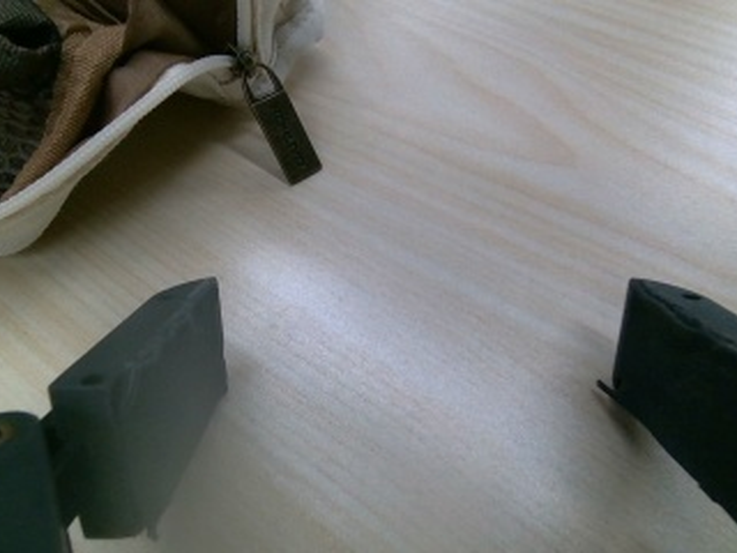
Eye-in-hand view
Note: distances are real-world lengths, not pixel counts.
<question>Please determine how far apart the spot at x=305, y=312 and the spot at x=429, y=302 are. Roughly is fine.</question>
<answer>Close to 1 in.</answer>
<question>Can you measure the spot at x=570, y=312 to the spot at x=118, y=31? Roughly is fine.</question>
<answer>About 4 in apart.</answer>
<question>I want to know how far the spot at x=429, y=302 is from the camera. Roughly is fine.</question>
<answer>5 in from the camera.</answer>
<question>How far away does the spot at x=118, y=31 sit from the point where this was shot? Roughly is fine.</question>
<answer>The camera is 4 in from the spot at x=118, y=31.</answer>
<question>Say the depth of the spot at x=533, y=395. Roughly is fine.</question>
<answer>About 4 in from the camera.</answer>
